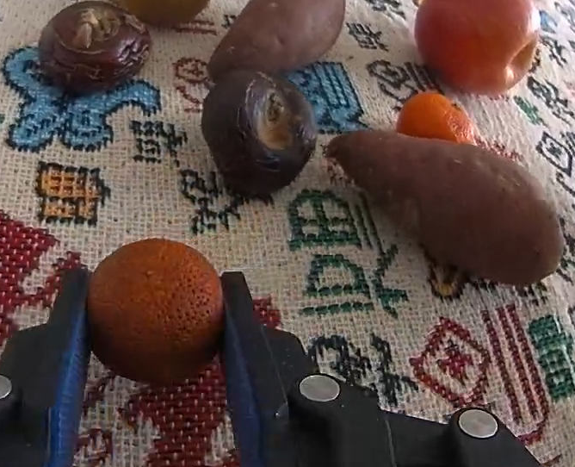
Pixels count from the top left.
Farther one, the surface at column 79, row 239 or the dark orange fruit at column 155, row 321? -> surface at column 79, row 239
Quick check: how far is the dark orange fruit at column 155, row 321 from the surface at column 519, row 60? Give it in cm. Roughly is fine. -> 22
Determine whether the surface at column 156, row 21 is positioned farther from the camera than the surface at column 469, row 183. (Y/N) -> Y
